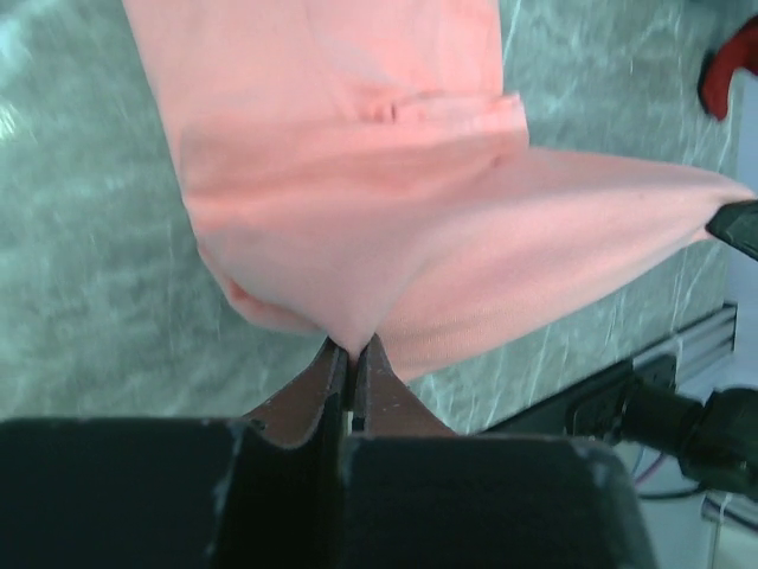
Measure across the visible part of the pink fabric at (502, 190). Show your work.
True size ≈ 26.2 cm
Edge pixels: (182, 190), (746, 190)
Apparent size = 746 - 182 = 564 px
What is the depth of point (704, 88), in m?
0.48
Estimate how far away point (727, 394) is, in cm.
40.2
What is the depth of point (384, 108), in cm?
25.8
